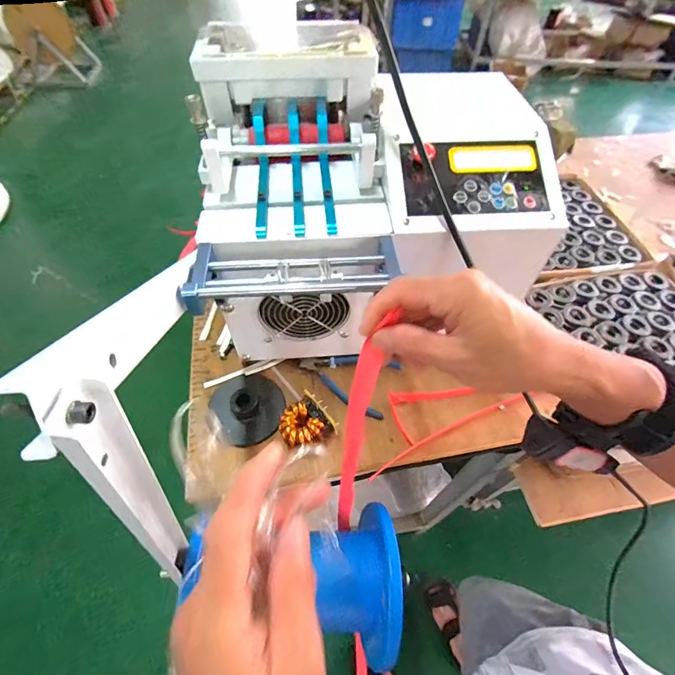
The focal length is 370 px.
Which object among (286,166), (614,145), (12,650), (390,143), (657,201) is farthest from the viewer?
(614,145)

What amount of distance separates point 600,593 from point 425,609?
0.50 metres

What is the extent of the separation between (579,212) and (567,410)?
2.564 ft

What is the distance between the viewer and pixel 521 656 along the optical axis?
464 mm

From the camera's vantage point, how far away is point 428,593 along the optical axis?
116.2 centimetres

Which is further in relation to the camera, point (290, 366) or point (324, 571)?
point (290, 366)

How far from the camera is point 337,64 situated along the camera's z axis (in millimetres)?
421

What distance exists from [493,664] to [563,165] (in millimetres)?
1565

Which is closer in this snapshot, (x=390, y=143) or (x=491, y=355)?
(x=491, y=355)

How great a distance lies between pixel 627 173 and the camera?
1380 mm

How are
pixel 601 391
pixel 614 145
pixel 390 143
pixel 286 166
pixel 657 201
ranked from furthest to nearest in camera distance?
1. pixel 614 145
2. pixel 657 201
3. pixel 286 166
4. pixel 390 143
5. pixel 601 391

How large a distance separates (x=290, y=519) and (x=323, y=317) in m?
0.30

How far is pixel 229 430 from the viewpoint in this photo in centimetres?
49.5

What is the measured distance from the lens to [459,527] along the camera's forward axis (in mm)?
1281

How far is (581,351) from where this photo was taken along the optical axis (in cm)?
23.0

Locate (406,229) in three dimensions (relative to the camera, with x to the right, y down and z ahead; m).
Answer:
(0.071, -0.111, 0.384)

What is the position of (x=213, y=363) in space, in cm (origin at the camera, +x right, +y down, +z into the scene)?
(-18.8, 3.9, 56.6)

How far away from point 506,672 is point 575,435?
0.35m

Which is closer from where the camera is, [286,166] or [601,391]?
[601,391]

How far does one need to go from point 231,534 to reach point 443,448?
386 mm

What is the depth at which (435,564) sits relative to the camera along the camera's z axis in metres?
1.22

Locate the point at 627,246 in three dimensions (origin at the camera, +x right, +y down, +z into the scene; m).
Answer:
(0.620, -0.194, 0.801)

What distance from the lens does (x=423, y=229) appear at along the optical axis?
0.39m
